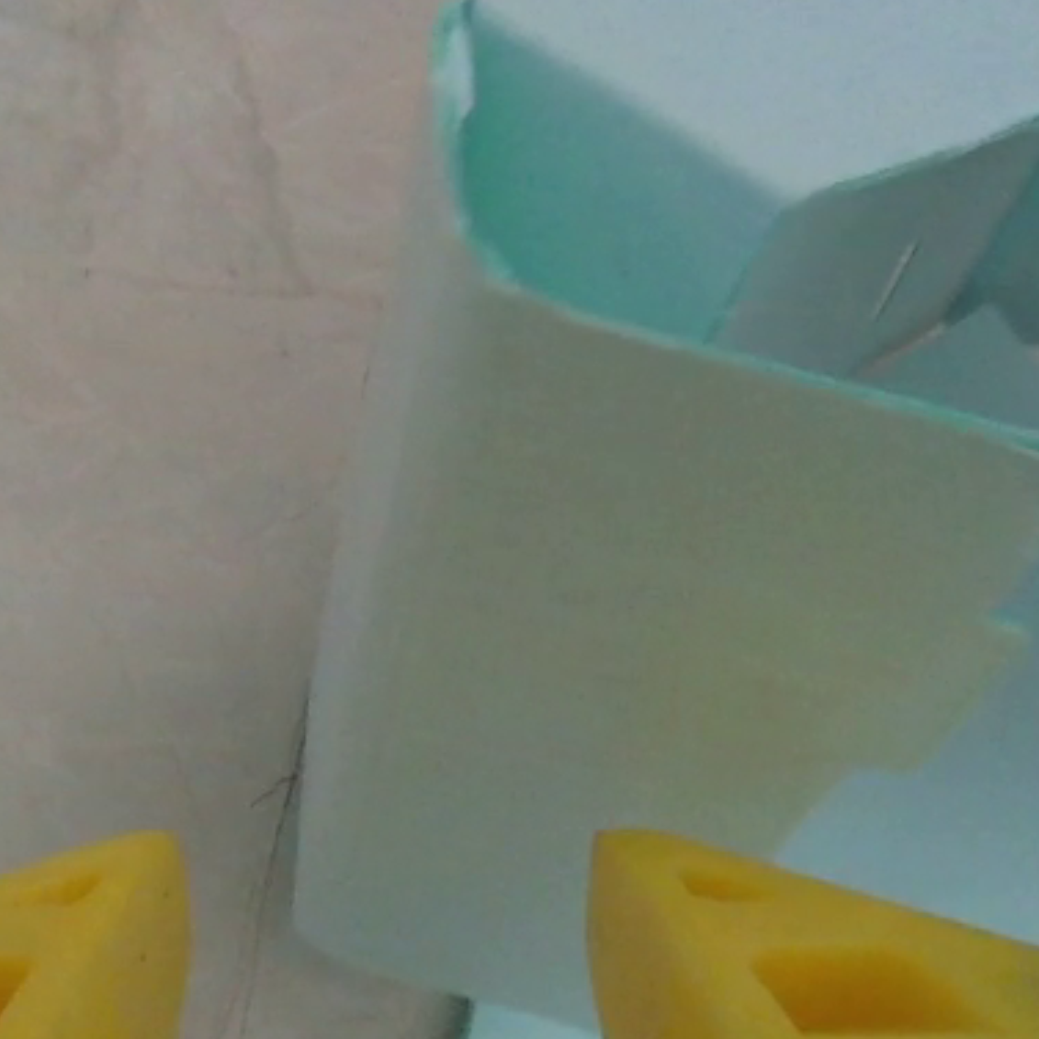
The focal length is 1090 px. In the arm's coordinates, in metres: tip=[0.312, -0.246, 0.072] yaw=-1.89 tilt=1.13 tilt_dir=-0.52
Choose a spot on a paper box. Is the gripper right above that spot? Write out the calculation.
Paper box: at (673, 574)
Going straight down, the gripper lands at: (211, 1005)
Gap right in the image ≈ 0.009 m
Gap up in the image ≈ 0.015 m
Image right, in the arm's axes = (cos(yaw), sin(yaw)) = (cos(-1.89), sin(-1.89)) = (-0.314, -0.949)
Image up, in the arm's axes = (-sin(yaw), cos(yaw)) = (0.949, -0.314)
Move = gap right × image right + gap up × image up = 0.009 × (-0.314, -0.949) + 0.015 × (0.949, -0.314) = (0.011, -0.013) m
Goal = tip + move = (0.312, -0.246) + (0.011, -0.013) = (0.323, -0.259) m
Distance to move = √(0.011² + (-0.013)²) = 0.017 m
Lined up (within 0.02 m)? 0.017 < 0.02, so yes
